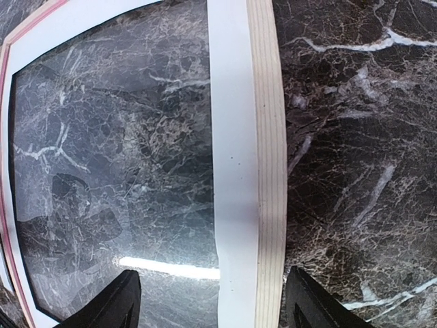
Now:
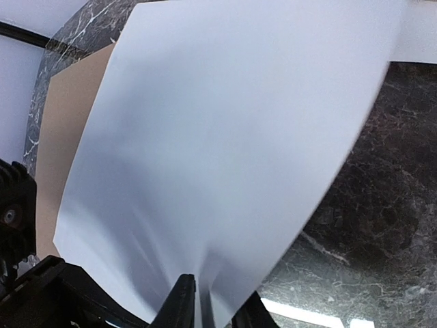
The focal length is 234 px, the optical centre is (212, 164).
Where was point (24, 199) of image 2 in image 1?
on the gripper
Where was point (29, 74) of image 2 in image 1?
out of view
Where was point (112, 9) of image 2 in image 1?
out of view
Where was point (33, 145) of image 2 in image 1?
out of view
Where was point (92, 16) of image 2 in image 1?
out of view
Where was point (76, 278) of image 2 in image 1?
out of view
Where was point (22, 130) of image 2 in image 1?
out of view
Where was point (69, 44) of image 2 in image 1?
out of view
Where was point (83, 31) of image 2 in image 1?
out of view
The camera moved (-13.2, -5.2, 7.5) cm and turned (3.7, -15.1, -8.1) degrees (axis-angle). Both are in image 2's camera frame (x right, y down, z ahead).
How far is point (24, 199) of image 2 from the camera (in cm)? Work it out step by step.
Same point in image 1: it moves with the camera, so can't triangulate
Depth by eye ≈ 8.8 cm
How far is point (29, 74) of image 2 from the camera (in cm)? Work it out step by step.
Same point in image 1: out of view, so can't triangulate
Depth by eye ≈ 52.7 cm
